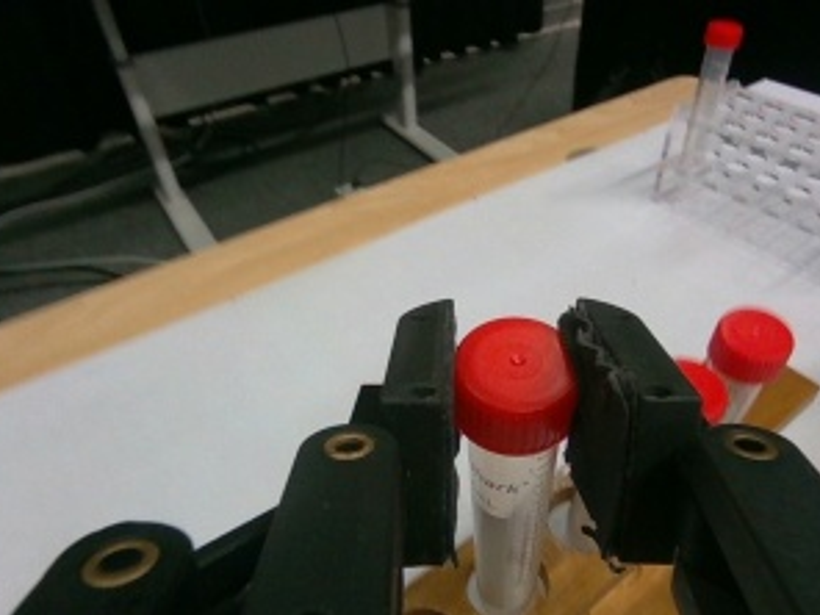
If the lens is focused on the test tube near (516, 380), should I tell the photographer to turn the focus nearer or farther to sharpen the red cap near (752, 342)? Farther.
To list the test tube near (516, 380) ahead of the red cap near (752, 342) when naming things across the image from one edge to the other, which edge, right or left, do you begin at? Left.
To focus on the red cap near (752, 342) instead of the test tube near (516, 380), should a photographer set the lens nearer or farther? Farther.
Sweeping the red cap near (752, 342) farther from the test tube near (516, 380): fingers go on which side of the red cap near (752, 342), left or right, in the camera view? Left.
